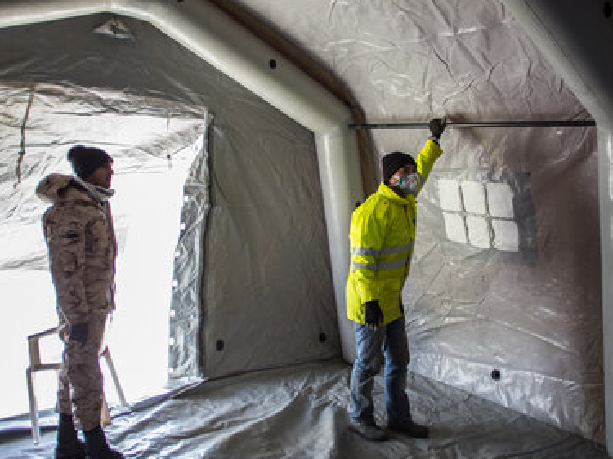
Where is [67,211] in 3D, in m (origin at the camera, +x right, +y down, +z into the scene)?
(-0.94, -0.07, 2.50)

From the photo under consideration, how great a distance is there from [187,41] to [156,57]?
25 cm

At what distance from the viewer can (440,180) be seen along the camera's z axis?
312 centimetres

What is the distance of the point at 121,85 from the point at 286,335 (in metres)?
1.70

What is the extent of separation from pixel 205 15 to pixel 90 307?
4.88 ft

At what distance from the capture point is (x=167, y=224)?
13.5ft

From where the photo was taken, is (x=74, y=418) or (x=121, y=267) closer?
(x=74, y=418)

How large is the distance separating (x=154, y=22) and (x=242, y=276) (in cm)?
147

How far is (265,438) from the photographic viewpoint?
2920 mm

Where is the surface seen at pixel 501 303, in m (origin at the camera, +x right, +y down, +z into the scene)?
(0.96, 0.36, 3.00)

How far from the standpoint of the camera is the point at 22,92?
9.59 ft

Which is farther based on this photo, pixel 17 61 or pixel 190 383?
pixel 190 383

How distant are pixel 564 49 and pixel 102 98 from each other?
87.1 inches

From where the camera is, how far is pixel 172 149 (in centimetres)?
379

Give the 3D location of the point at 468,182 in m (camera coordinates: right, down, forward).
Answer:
(0.80, -0.23, 2.98)

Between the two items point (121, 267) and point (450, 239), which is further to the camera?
point (121, 267)

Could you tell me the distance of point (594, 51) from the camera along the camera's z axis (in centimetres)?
189

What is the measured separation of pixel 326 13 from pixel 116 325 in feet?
8.07

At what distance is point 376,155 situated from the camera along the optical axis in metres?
3.54

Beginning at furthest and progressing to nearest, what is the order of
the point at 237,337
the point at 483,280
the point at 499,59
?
the point at 237,337, the point at 483,280, the point at 499,59

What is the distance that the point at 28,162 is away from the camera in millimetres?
3411

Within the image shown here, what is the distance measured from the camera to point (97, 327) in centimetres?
259

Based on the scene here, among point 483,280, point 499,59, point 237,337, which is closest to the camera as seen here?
point 499,59
